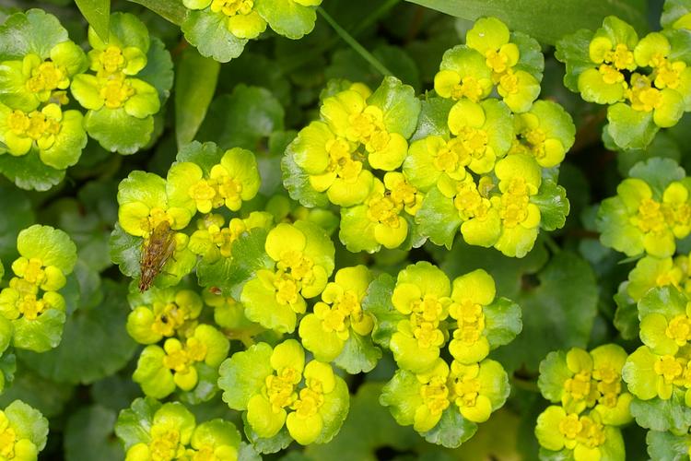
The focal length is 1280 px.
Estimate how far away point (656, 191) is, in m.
0.193
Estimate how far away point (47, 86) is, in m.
0.175
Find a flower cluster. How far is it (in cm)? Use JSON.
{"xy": [440, 151], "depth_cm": 16.9}
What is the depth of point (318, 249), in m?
0.169
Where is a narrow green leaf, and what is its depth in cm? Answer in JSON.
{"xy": [193, 92], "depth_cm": 19.4}
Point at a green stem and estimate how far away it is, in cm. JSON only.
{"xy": [355, 44], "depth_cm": 18.6}
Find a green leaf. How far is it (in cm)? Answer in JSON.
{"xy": [554, 312], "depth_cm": 20.2}
